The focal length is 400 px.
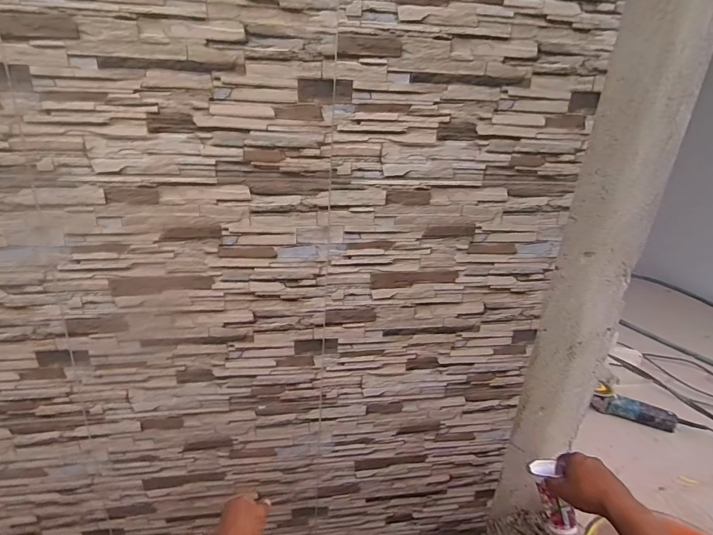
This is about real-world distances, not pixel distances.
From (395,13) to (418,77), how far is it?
83 millimetres

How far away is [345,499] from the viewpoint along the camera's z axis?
2.733 feet

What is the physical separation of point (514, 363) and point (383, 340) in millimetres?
273

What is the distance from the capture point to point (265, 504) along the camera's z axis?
631mm

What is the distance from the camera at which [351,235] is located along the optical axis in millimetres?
622

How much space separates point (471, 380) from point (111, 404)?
0.639 metres

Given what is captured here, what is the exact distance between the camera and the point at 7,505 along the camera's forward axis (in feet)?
2.128

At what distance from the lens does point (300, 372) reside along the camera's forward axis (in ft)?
2.276

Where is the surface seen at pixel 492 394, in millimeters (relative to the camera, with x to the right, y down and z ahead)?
(262, 249, 813)

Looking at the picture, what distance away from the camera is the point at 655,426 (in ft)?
4.314

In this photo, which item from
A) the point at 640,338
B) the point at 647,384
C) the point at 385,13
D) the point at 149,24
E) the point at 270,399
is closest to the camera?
the point at 149,24

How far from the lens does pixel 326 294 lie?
65.0 centimetres

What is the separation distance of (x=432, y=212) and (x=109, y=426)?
0.642 metres

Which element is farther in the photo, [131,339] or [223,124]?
[131,339]

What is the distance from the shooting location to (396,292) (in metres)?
0.679

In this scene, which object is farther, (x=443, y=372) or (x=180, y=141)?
(x=443, y=372)

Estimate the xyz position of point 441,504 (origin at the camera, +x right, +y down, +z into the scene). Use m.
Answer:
(0.181, 0.519, 0.901)

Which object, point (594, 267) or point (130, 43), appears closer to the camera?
point (130, 43)

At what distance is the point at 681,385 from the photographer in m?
1.595

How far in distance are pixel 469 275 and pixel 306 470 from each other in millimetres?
484

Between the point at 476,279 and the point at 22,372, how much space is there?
0.743 m

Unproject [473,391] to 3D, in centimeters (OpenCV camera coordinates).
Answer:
(22.0, 23.7, 79.4)

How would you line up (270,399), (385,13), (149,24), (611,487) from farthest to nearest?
(270,399), (611,487), (385,13), (149,24)
